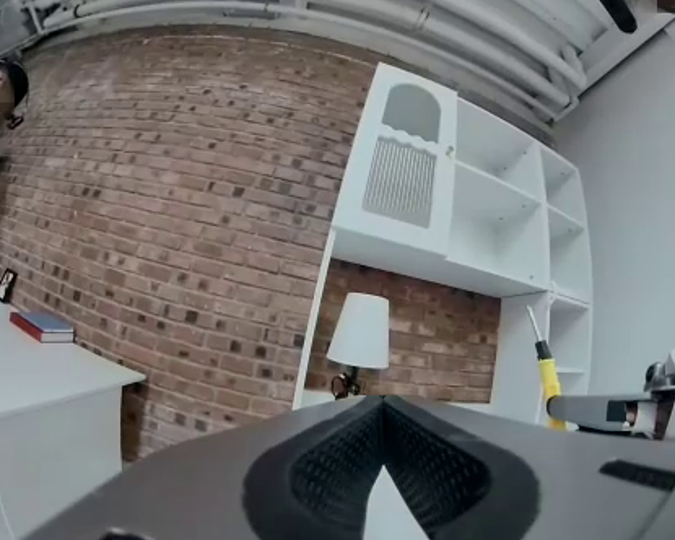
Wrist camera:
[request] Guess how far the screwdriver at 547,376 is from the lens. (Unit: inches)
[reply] Close to 7.5 inches.
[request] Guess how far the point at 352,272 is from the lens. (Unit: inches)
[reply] Close to 34.2 inches.
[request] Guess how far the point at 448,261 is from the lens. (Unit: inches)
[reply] Close to 23.7 inches.
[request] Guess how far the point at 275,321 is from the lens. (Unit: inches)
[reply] Close to 32.2 inches.
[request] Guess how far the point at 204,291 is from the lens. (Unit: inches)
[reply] Close to 31.9 inches.
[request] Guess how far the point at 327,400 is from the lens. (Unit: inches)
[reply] Close to 27.5 inches.
